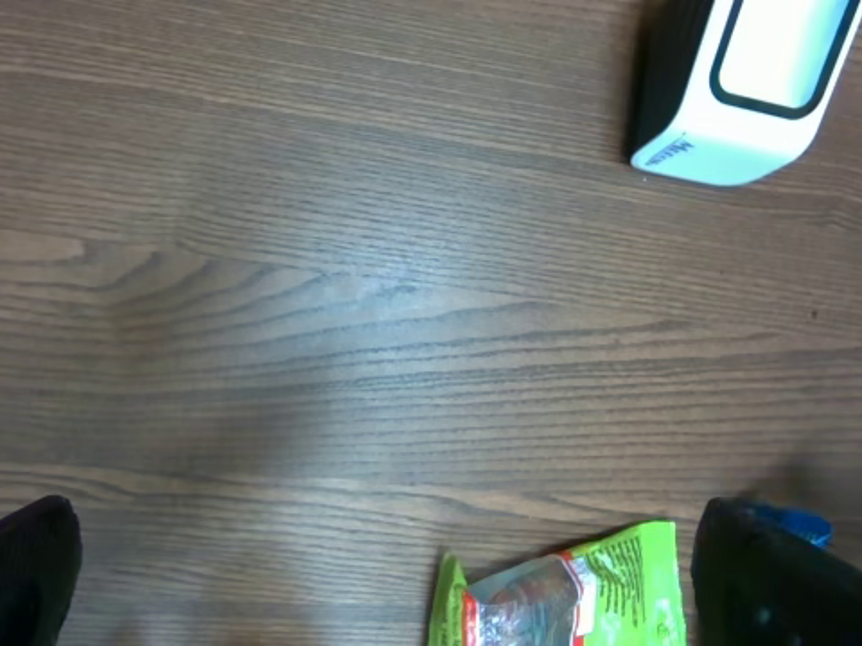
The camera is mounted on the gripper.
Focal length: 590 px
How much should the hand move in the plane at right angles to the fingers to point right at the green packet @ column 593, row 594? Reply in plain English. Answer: In the wrist camera view, aligning the jaws with the green packet @ column 593, row 594 takes a move of 130mm to the right and 229mm down.
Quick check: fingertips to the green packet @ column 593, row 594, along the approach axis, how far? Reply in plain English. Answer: In the gripper's forward direction, the gap from the tips to the green packet @ column 593, row 594 measures 173mm.
